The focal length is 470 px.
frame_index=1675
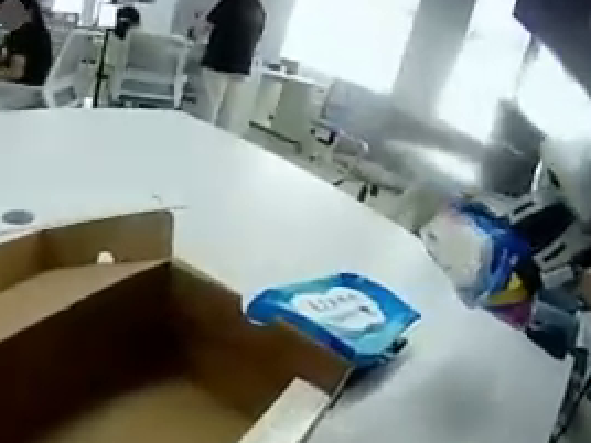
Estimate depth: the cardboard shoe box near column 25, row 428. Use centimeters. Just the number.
23.0

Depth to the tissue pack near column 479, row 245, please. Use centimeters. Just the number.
37.5

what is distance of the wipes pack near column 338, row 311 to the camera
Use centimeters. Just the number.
43.8

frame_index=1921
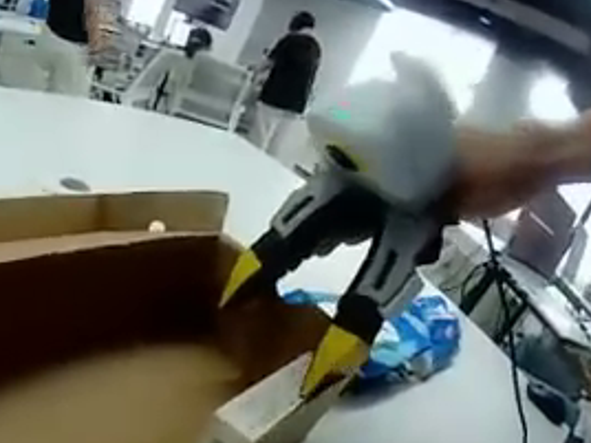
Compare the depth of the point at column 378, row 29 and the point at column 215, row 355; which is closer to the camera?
point at column 215, row 355

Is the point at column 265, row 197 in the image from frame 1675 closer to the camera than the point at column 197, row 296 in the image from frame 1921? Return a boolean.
False

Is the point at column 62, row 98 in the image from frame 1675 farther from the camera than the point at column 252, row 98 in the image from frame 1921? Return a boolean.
False

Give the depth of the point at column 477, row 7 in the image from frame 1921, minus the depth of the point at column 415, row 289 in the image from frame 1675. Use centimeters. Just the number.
359.6

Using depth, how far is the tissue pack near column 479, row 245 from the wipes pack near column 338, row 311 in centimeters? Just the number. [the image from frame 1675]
15.0

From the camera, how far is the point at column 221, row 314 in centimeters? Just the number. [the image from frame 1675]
31.5

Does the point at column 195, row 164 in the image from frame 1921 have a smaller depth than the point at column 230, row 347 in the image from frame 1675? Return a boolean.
False

